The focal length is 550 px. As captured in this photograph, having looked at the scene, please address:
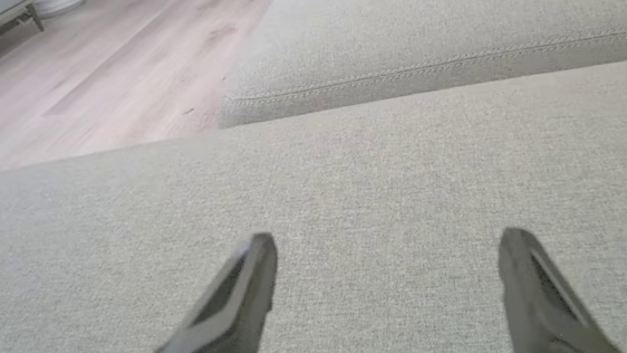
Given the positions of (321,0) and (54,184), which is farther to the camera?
(321,0)

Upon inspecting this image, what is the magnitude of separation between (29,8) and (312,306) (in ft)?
10.446

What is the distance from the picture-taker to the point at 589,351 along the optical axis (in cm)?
7.1

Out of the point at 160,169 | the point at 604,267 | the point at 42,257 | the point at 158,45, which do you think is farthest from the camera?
the point at 158,45

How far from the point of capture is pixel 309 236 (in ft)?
0.945

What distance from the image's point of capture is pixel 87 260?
328 mm

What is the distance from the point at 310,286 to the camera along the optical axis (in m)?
0.257

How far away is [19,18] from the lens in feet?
10.476

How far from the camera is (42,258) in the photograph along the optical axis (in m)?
0.347

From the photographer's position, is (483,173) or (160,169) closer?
(483,173)

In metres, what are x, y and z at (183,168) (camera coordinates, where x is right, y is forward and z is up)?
(-0.092, 0.410, 0.005)

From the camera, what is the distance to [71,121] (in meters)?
1.722

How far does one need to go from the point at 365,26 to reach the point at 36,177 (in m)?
0.369

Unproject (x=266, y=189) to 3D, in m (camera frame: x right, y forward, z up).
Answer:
(-0.028, 0.342, -0.008)

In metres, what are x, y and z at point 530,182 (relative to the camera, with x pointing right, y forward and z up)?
(0.114, 0.278, -0.003)

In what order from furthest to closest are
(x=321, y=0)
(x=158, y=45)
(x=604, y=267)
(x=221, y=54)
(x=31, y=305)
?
(x=158, y=45)
(x=221, y=54)
(x=321, y=0)
(x=31, y=305)
(x=604, y=267)

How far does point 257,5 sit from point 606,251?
7.389ft

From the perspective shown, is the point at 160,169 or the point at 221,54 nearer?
the point at 160,169

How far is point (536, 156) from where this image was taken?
0.297m

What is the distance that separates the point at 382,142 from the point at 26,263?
230 millimetres

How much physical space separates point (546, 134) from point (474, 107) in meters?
0.072

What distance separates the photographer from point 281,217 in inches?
12.19

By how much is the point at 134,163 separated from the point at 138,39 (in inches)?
79.62
